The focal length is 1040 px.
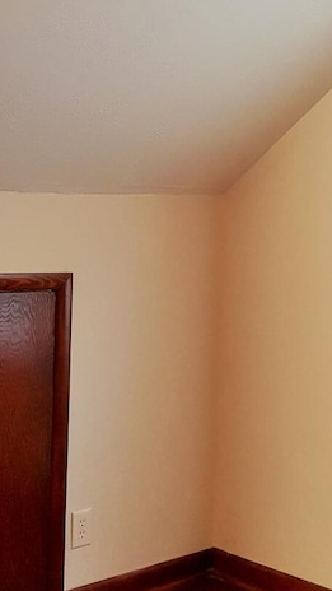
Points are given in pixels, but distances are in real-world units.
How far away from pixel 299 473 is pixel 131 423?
2.10 ft

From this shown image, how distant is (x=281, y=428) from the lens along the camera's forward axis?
12.7 feet

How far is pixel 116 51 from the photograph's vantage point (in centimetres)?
300

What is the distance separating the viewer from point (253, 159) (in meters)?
3.91

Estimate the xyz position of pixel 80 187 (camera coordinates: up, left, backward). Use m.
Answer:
(0.37, 0.29, -3.61)

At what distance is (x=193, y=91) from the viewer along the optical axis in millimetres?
3341

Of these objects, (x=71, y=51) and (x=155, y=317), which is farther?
(x=155, y=317)

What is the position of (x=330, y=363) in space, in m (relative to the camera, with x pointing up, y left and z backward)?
(-0.24, -0.58, -3.67)

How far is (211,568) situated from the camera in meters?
4.18

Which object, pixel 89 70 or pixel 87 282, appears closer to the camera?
pixel 89 70

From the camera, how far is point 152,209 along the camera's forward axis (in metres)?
3.87

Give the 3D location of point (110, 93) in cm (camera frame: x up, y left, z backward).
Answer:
(62, 17, -318)

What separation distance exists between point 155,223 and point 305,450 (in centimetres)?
100

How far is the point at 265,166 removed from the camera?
12.8ft

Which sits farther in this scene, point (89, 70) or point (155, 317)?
point (155, 317)

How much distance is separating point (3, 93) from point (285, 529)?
192 cm

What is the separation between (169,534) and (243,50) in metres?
1.87

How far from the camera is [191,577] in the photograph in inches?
161

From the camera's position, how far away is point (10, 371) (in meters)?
3.49

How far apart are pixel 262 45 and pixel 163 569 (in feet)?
6.52

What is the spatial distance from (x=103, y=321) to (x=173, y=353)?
36 centimetres
